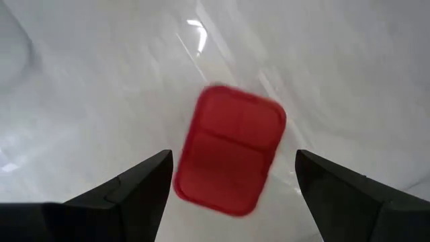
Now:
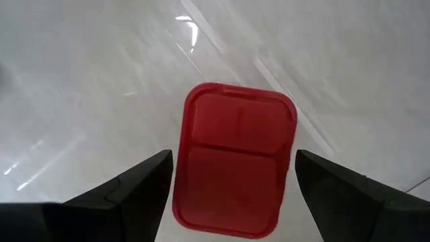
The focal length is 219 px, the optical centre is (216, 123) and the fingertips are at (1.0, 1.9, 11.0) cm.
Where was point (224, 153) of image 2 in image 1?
[224, 143]
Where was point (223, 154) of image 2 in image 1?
[223, 144]
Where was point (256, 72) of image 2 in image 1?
[258, 82]
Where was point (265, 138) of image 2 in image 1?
[259, 135]
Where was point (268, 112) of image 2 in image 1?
[264, 115]
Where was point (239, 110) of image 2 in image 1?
[242, 110]
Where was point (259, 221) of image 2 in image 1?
[243, 202]
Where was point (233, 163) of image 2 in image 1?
[231, 151]
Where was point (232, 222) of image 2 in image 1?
[223, 199]
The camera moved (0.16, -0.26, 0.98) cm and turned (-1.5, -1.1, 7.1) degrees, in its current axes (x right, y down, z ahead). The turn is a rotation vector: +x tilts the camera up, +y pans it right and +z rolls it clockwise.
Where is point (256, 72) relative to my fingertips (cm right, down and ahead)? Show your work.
Same point in image 1: (258, 82)
Lens distortion: small
With the camera's turn undone = (258, 82) rotated by (1.5, 1.1, -7.1) degrees = (257, 71)
Parallax in x = 257 - 256 = 1 px, too small to triangulate
Depth by eye ≈ 16.7 cm
Right of the camera = (x - centre x) · depth / focal length = (256 - 216) · 16.7 / 219 = 3.1 cm
Down from the camera = (y - centre y) · depth / focal length = (72 - 123) · 16.7 / 219 = -3.9 cm
From the fingertips = (right, down, depth) - fingertips = (3.1, -3.9, 16.7) - (1.0, 1.9, 11.0) = (2.1, -5.8, 5.7) cm
Between the fingers? no
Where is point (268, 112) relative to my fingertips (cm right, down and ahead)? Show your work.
Same point in image 1: (264, 115)
Lens distortion: small
With the camera's turn undone = (264, 115) rotated by (1.5, 1.1, -7.1) degrees = (267, 103)
Parallax in y = 103 - 112 = -9 px, too small to triangulate
Depth by eye ≈ 9.1 cm
Right of the camera = (x - centre x) · depth / focal length = (268 - 216) · 9.1 / 219 = 2.2 cm
Down from the camera = (y - centre y) · depth / focal length = (112 - 123) · 9.1 / 219 = -0.5 cm
From the fingertips = (right, down, depth) - fingertips = (2.2, -0.5, 9.1) - (1.0, 1.9, 11.0) = (1.2, -2.4, -1.9) cm
Between the fingers? no
